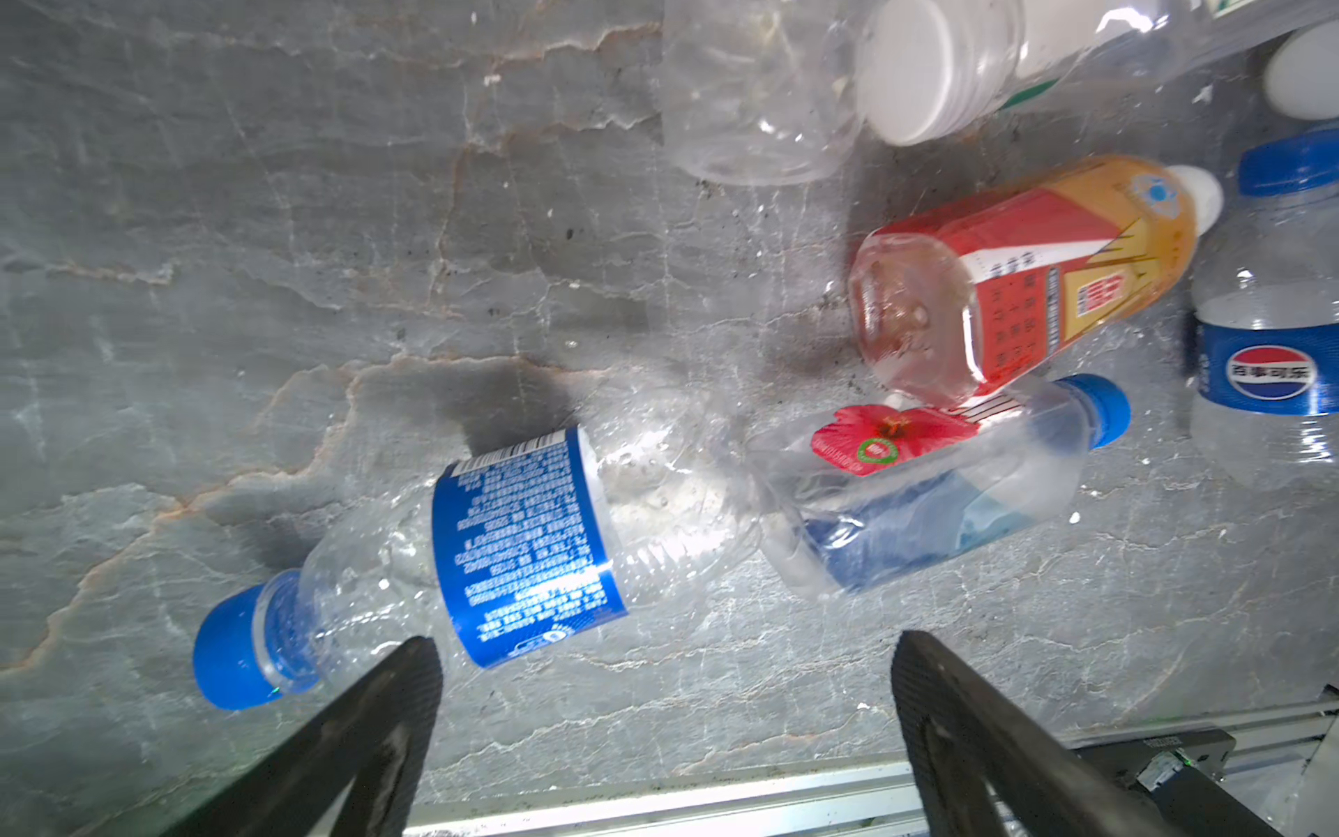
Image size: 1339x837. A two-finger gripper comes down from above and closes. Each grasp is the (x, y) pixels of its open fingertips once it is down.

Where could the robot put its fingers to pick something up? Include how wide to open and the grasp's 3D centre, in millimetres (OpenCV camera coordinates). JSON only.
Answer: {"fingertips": [[310, 458], [428, 646]], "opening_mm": 68, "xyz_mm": [-89, 46, 141]}

